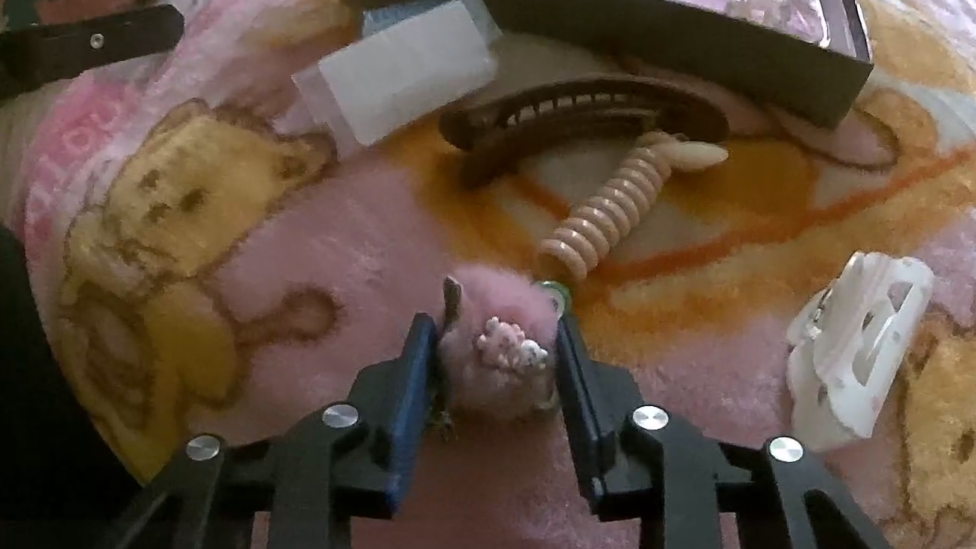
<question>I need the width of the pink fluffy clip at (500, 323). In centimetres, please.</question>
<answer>Something like 2.8 centimetres.</answer>
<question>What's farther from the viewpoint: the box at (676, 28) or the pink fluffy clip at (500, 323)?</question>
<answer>Looks like the box.</answer>
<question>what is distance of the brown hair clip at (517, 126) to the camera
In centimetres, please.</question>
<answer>Its depth is about 15.7 centimetres.</answer>
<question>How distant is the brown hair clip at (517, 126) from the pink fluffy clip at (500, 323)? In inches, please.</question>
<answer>Roughly 2.9 inches in a straight line.</answer>
